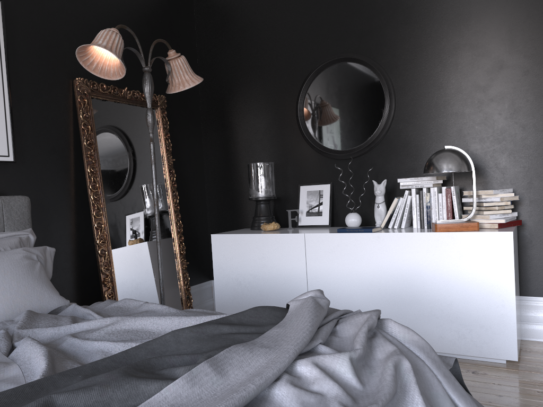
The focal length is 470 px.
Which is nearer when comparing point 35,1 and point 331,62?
point 35,1

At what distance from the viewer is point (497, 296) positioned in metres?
3.06

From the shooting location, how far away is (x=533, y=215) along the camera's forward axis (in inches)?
138

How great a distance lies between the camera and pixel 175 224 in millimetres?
4347

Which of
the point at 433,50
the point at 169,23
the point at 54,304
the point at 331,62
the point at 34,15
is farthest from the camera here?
the point at 169,23

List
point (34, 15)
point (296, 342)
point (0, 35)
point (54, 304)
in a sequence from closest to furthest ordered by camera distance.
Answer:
1. point (296, 342)
2. point (54, 304)
3. point (0, 35)
4. point (34, 15)

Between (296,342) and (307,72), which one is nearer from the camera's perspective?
(296,342)

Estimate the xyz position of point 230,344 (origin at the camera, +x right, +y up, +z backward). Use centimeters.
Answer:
(-14, -45, -162)

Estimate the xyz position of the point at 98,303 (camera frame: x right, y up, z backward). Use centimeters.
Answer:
(-92, -48, -249)

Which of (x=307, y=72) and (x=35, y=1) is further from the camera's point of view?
(x=307, y=72)

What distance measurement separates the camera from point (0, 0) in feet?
10.1

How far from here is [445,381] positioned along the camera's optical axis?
1.61m

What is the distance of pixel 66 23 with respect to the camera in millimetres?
3575

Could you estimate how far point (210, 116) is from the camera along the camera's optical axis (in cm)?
491

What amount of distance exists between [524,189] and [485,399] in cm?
167

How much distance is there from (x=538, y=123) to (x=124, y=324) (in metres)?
3.18

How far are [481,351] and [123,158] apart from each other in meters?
3.08

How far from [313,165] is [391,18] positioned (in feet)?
4.59

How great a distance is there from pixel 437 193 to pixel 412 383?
7.55 ft

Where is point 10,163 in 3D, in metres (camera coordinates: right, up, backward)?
(-1.76, 0.33, -3.17)

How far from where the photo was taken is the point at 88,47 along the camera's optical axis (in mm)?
2999

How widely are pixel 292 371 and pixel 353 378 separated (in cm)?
19

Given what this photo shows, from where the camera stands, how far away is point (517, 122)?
11.5 ft
